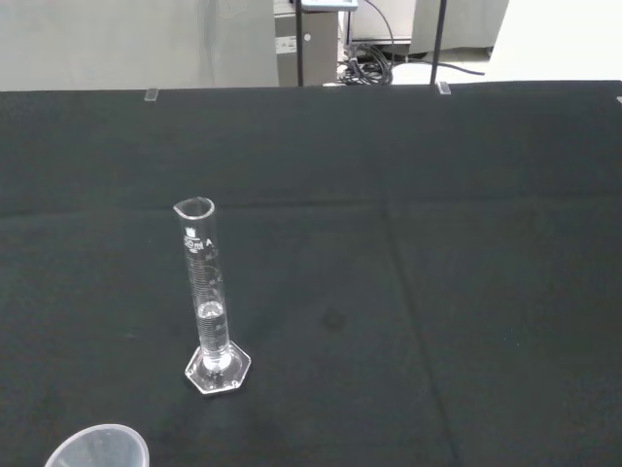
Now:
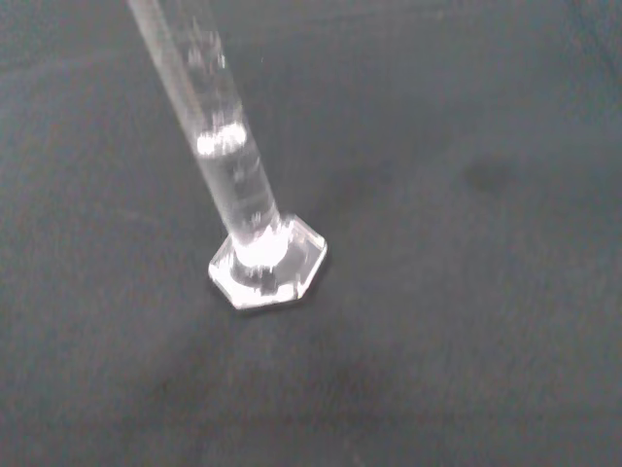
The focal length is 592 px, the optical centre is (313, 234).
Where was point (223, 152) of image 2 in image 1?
[213, 316]
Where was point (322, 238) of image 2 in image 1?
[248, 356]
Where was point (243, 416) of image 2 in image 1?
[211, 451]
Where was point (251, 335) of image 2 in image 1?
[211, 409]
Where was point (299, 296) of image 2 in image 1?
[237, 387]
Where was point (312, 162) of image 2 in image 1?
[239, 307]
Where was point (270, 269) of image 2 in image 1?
[221, 372]
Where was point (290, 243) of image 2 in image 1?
[232, 358]
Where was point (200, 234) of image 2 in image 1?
[176, 350]
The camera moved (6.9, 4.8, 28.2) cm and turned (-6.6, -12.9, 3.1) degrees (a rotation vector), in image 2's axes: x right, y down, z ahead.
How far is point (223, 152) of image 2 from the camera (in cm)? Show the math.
In image 1: (213, 316)
Lens distortion: small
Corrected for the turn = (213, 316) rotated by (6.6, 12.9, -3.1) degrees = (350, 248)
Shift in x = 350 − 223 = 127 px
Pixels from centre = 350 − 313 = 37 px
Depth = (focal length × move right − pixels from centre × move ahead) / shift = (592 × 6.9 − 37 × 28.2) / 127 = (4084.8 − 1043.4) / 127 = 3041.4 / 127 = 23.9 cm
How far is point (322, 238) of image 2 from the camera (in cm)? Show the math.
In image 1: (248, 356)
Lens distortion: small
Corrected for the turn = (248, 356) rotated by (6.6, 12.9, -3.1) degrees = (387, 286)
Shift in x = 387 − 322 = 65 px
Pixels from centre = 387 − 313 = 74 px
Depth = (focal length × move right − pixels from centre × move ahead) / shift = (592 × 6.9 − 74 × 28.2) / 65 = (4084.8 − 2086.8) / 65 = 1998 / 65 = 30.7 cm
